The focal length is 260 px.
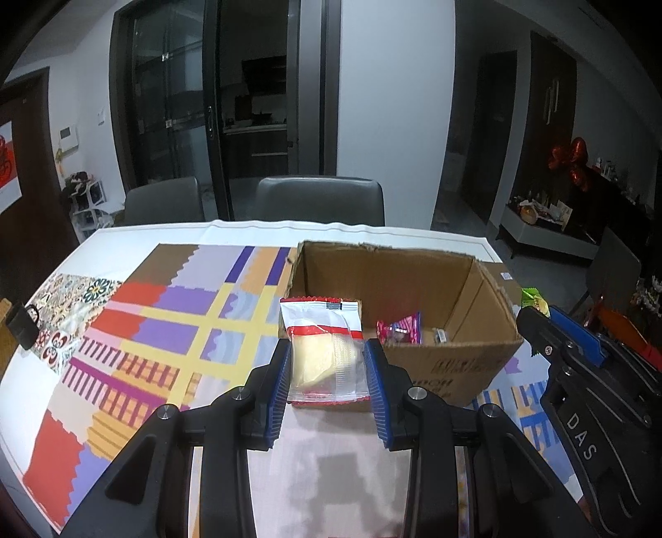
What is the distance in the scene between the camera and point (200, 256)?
1.801ft

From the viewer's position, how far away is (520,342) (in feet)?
0.60

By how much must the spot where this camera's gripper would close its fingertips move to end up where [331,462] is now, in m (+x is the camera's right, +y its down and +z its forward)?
(0.004, 0.170, 0.105)

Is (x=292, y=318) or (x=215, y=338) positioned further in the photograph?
(x=215, y=338)

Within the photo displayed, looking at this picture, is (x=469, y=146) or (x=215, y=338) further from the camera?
(x=469, y=146)

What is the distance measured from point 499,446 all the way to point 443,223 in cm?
202.6

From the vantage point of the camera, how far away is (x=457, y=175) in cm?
295.9

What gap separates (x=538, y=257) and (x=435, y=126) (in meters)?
1.92

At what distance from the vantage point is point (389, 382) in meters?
0.08

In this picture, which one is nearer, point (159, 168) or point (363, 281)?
point (363, 281)

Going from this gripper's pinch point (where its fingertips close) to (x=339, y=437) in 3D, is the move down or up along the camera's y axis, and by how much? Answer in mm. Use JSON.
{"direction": "down", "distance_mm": 149}

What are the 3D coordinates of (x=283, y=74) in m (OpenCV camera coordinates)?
(-0.582, -2.689, 2.468)

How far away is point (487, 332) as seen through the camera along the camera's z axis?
25.6 centimetres

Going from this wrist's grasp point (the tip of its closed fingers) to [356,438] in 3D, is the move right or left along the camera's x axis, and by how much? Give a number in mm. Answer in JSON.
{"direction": "right", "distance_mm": 34}

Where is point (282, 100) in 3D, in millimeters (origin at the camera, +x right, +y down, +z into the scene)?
(-609, -2441, 2765)

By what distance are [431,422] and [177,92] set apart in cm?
185.4

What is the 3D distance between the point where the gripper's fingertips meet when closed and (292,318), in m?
0.02

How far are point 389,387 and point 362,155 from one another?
1.35 meters

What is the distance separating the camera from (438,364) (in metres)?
0.20

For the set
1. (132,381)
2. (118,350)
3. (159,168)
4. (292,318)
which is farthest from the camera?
(159,168)

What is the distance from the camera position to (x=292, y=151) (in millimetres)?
1463

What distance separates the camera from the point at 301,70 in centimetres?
107.1

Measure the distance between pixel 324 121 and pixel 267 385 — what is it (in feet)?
4.48

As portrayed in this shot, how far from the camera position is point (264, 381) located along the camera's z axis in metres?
0.08

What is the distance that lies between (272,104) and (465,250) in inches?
134.40

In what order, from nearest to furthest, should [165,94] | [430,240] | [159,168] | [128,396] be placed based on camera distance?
[128,396]
[430,240]
[165,94]
[159,168]

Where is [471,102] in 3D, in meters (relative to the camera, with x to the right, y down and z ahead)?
(1.896, -2.369, 2.354)
